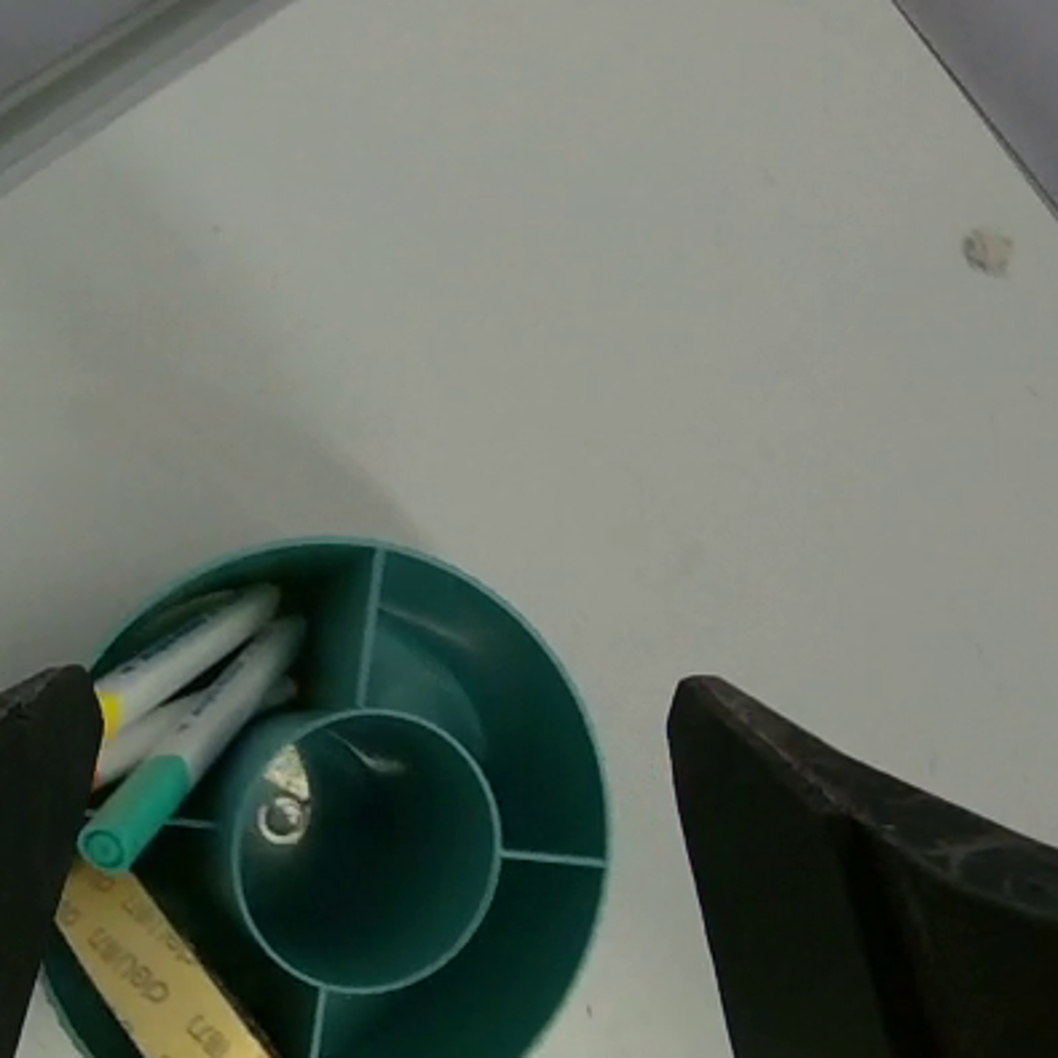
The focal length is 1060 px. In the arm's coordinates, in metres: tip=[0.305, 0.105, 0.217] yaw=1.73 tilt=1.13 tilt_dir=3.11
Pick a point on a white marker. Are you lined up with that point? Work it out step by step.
White marker: at (218, 628)
Going straight down, the gripper lands at: (218, 738)
Error right in the picture: about 0.002 m
Error up in the picture: about 0.030 m
Picture right, in the arm's axes = (cos(yaw), sin(yaw)) = (cos(1.73), sin(1.73)) = (-0.159, 0.987)
Picture up, in the arm's axes = (-sin(yaw), cos(yaw)) = (-0.987, -0.159)
Move = error right * picture right + error up * picture up = 0.002 * (-0.159, 0.987) + 0.030 * (-0.987, -0.159) = (-0.030, -0.003) m
New position = tip + move = (0.305, 0.105) + (-0.030, -0.003) = (0.275, 0.102) m
Distance to move = sqrt((-0.030)^2 + (-0.003)^2) = 0.030 m
Lined up (within 0.02 m)? 0.030 >= 0.02, so no
